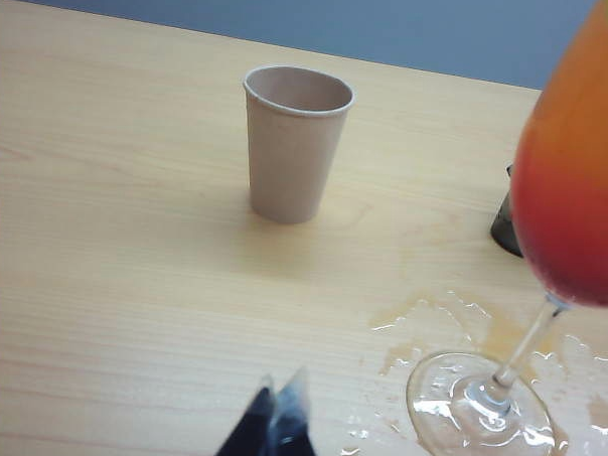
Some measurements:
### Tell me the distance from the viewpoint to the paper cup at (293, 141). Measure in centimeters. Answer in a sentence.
The paper cup at (293, 141) sits 28.6 centimetres from the camera.

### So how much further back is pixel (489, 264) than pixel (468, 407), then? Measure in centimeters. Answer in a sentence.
The difference in camera distance, pixel (489, 264) minus pixel (468, 407), is 9.9 centimetres.

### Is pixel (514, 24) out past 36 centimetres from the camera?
Yep

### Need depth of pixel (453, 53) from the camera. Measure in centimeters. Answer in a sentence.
The camera's distance to pixel (453, 53) comes out to 66.2 centimetres.

